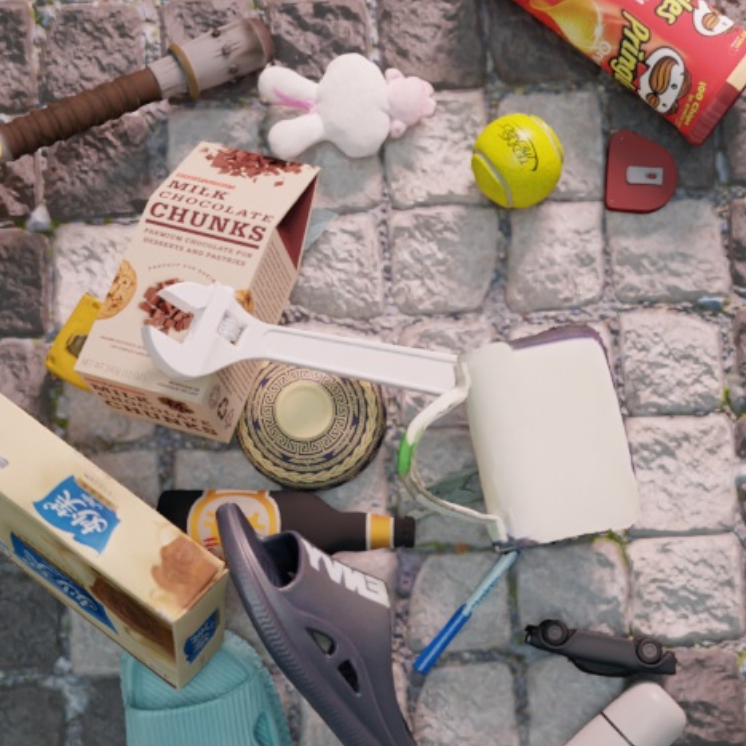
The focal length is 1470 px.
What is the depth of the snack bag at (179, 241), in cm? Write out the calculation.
Edge pixels: (253, 151), (147, 419)
Physical size ≈ 20.2 cm
Size in the image = √((253 − 147)² + (419 − 151)²) = 288 px
Depth = focal length × physical size ÷ size in the image = 1470 × 20.2 ÷ 288 = 103.1 cm
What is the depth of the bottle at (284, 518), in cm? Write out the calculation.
Edge pixels: (164, 516), (415, 519)
Physical size ≈ 18.0 cm
Size in the image = √((415 − 164)² + (519 − 516)²) = 251 px
Depth = focal length × physical size ÷ size in the image = 1470 × 18.0 ÷ 251 = 105.4 cm
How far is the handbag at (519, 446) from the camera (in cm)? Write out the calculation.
Edge pixels: (397, 452), (631, 452)
Physical size ≈ 16.3 cm
Size in the image = 631 − 397 = 234 px
Depth = focal length × physical size ÷ size in the image = 1470 × 16.3 ÷ 234 = 102.4 cm
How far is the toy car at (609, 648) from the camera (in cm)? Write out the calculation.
Edge pixels: (526, 637), (676, 667)
Physical size ≈ 11.1 cm
Size in the image = √((676 − 526)² + (667 − 637)²) = 153 px
Depth = focal length × physical size ÷ size in the image = 1470 × 11.1 ÷ 153 = 106.6 cm
